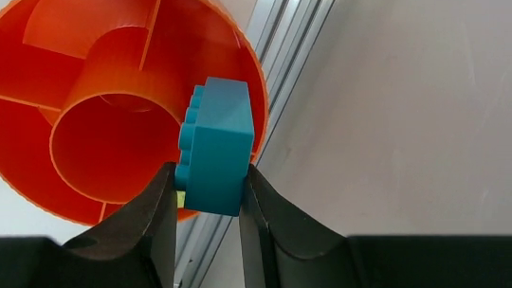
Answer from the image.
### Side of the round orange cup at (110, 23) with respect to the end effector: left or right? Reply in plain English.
To bring the tool in line with the round orange cup at (110, 23), nudge it left.

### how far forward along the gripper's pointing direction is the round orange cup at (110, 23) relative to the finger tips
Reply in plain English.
Along the gripper's pointing direction, the round orange cup at (110, 23) lies ahead of the fingertips by 4.7 in.

